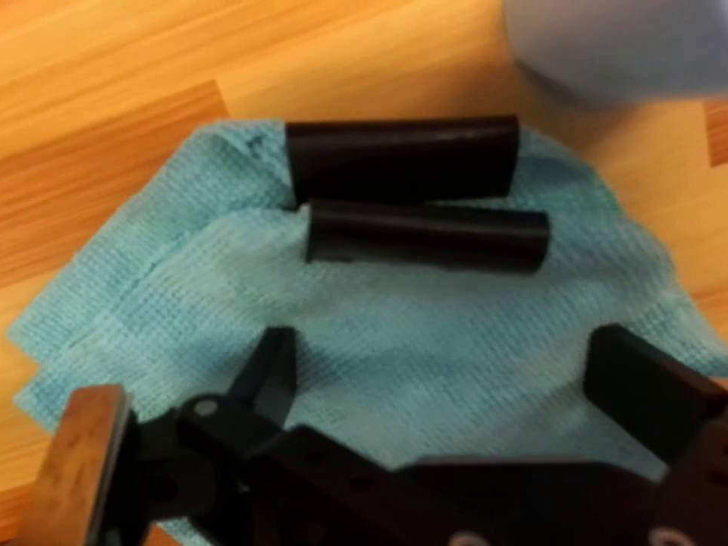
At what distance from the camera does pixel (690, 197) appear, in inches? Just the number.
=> 6.2
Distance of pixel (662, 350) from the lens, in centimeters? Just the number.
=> 14.0
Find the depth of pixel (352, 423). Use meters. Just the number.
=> 0.164
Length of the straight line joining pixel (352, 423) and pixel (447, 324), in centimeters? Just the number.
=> 4.1
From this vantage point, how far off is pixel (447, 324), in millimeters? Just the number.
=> 155
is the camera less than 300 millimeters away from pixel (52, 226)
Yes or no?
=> Yes.
